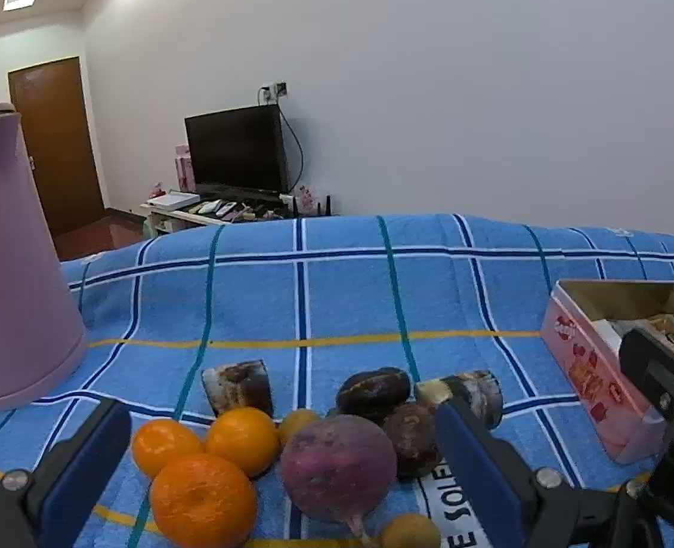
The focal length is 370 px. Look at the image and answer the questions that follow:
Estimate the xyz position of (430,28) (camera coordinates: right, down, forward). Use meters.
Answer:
(0.393, -0.935, 1.137)

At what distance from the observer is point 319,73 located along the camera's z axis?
4.944 ft

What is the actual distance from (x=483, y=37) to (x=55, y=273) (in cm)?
141.1

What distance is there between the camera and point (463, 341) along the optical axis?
0.272 metres

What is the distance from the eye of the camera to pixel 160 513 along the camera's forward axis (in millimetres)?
115

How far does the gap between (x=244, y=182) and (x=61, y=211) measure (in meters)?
3.043

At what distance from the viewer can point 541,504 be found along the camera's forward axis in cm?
5.9

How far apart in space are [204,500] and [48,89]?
4675mm

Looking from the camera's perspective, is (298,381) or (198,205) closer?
(298,381)

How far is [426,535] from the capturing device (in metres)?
0.121

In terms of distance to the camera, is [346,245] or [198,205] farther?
[198,205]

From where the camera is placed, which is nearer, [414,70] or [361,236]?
[361,236]

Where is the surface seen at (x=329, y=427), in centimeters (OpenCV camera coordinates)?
(-0.2, 6.6, 14.7)

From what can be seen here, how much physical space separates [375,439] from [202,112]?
2408mm

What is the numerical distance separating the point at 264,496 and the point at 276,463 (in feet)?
0.072

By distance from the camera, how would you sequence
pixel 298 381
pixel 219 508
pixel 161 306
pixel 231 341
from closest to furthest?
pixel 219 508 < pixel 298 381 < pixel 231 341 < pixel 161 306

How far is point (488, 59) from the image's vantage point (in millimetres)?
1071

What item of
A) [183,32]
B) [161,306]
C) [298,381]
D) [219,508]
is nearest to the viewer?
[219,508]

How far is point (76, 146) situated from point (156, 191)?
2.249 m

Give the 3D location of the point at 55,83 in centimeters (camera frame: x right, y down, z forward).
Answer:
(-307.8, -230.2, 281.8)

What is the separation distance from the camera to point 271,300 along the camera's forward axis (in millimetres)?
296

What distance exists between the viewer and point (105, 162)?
3426 mm

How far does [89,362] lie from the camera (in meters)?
0.247
